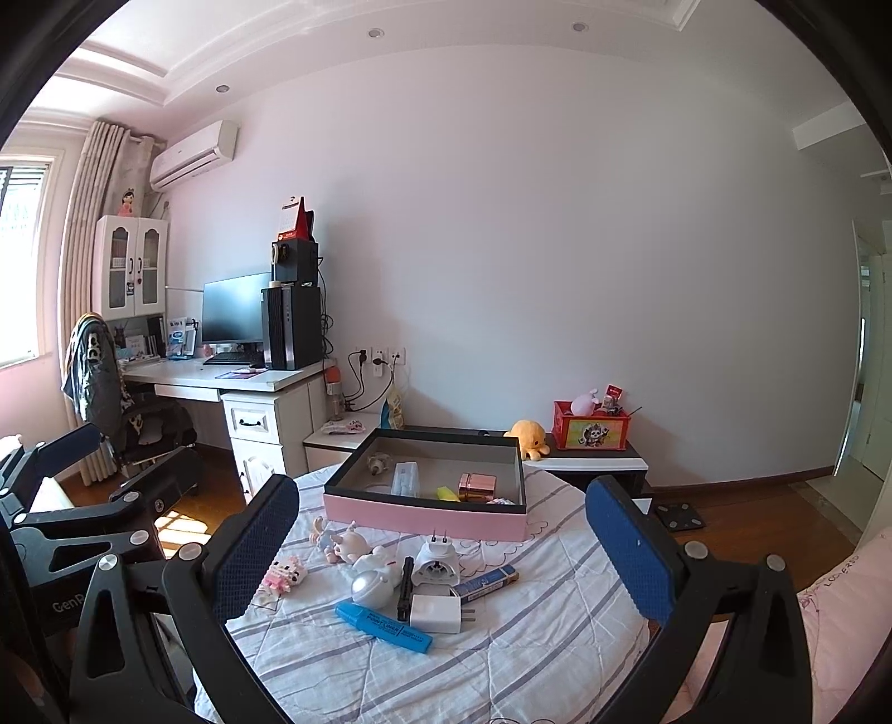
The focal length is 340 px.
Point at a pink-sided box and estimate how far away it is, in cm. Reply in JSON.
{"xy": [424, 515], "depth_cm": 43.3}
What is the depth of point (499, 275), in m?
1.522
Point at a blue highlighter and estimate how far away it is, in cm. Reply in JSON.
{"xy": [383, 627], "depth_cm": 26.6}
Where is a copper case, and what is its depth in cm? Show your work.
Location: (478, 486)
Edge pixels: (458, 486), (495, 489)
Size in pixels = √((495 - 458)² + (489 - 486)²) = 37 px
Actual size ≈ 5.5 cm
Depth = focal length × actual size / size in pixels = 340 × 5.5 / 37 = 50.5 cm
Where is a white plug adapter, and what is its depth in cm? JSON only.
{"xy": [438, 563], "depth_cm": 34.7}
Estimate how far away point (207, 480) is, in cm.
173.5
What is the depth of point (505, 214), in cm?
146.0
